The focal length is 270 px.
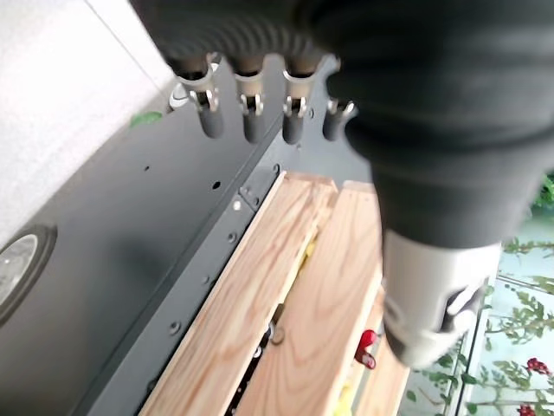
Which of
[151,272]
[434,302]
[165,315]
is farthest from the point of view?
[151,272]

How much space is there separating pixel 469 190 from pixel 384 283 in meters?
0.038

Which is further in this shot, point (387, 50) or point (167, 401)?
point (167, 401)

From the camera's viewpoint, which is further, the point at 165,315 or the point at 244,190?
the point at 244,190

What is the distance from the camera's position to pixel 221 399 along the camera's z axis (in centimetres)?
15.2

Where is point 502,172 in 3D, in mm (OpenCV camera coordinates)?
(41, -9, 51)

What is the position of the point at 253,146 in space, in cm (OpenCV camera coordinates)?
(-3.3, -8.5, 30.6)

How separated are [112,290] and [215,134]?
7.33 inches

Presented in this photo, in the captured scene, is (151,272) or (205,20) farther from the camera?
(151,272)

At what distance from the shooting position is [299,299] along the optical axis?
0.602 feet

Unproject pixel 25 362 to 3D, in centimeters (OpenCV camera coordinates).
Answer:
(-23.3, 12.8, 24.5)

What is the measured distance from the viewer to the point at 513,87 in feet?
0.142

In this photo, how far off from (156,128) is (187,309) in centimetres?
38.4

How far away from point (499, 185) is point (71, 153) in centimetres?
67.5

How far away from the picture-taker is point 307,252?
0.213 meters

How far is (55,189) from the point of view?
0.522 meters

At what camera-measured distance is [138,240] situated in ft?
0.942

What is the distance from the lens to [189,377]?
0.170m

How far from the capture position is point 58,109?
510mm

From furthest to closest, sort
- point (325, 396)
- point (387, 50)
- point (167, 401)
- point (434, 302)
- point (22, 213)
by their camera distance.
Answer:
point (22, 213), point (167, 401), point (325, 396), point (434, 302), point (387, 50)

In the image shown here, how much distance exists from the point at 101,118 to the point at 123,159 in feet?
0.593

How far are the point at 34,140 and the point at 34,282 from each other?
0.302 metres

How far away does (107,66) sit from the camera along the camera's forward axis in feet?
1.863
